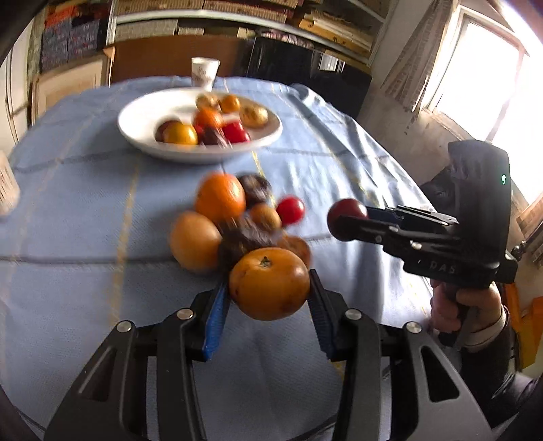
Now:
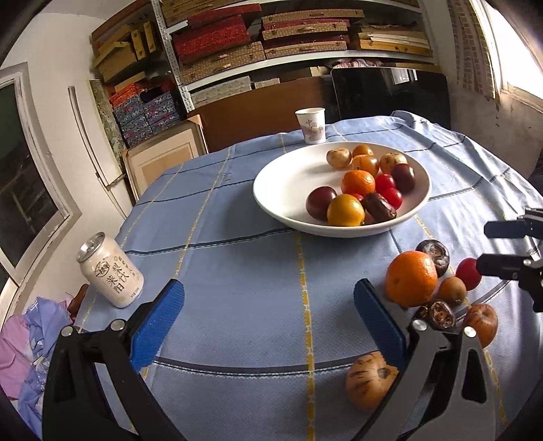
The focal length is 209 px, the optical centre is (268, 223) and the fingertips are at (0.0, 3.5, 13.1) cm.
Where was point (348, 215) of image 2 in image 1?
[179, 136]
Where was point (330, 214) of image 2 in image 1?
[165, 135]
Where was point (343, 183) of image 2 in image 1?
[194, 118]
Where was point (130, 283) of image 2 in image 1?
[9, 194]
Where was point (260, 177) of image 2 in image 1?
[131, 106]
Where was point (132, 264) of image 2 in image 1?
[13, 178]
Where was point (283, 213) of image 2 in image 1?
[136, 137]
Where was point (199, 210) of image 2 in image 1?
[75, 132]
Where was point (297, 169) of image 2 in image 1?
[168, 107]
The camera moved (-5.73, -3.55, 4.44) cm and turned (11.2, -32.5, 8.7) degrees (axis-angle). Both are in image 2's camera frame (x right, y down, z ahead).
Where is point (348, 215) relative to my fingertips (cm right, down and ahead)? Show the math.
Same point in image 1: (179, 136)
Lens distortion: too large to triangulate
Estimated depth ~ 18.8 cm
Right of the camera ~ 7.6 cm
Down from the camera ~ -0.8 cm
From the fingertips = (right, down, depth) - fingertips = (7.6, -0.8, 18.8) - (0.0, 3.5, 13.1) = (7.6, -4.3, 5.7) cm
Between the fingers? no
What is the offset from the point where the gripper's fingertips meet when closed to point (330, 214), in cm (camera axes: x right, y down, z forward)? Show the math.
Same point in image 1: (165, 135)
Lens distortion: too large to triangulate
Estimated depth ~ 19.8 cm
Right of the camera = (x - centre x) * depth / focal length = (330 - 268) * 19.8 / 209 = 5.9 cm
Down from the camera = (y - centre y) * depth / focal length = (214 - 223) * 19.8 / 209 = -0.9 cm
From the fingertips = (right, down, depth) - fingertips = (5.9, -0.9, 19.8) - (0.0, 3.5, 13.1) = (5.9, -4.4, 6.7) cm
Between the fingers? no
